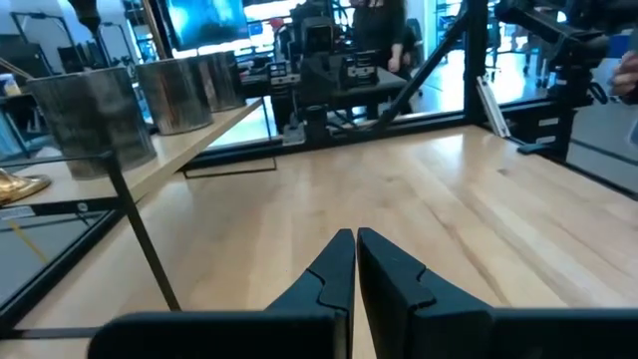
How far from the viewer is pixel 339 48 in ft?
1.77

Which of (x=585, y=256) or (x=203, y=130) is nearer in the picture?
(x=585, y=256)

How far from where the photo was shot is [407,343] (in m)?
0.06

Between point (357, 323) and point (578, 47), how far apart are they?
0.77 meters

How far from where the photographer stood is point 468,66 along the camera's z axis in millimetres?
694

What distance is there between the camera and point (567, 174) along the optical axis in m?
0.47

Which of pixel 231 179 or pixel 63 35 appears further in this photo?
pixel 63 35

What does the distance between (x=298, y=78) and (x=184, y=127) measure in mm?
203

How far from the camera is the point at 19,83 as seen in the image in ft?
11.11

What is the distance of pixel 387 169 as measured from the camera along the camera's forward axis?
1.912 feet

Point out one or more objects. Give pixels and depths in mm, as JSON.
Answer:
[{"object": "jars", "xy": [90, 119], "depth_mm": 268}]

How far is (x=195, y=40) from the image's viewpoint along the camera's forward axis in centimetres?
99.6

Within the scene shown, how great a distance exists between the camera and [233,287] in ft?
1.15

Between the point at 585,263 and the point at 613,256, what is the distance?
30mm

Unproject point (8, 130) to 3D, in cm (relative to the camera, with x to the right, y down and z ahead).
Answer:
(-349.9, -59.0, 357.3)

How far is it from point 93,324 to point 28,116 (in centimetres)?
455.1

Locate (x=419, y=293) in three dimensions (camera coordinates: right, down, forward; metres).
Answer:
(0.019, 0.022, 0.063)

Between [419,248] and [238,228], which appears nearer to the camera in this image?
[419,248]
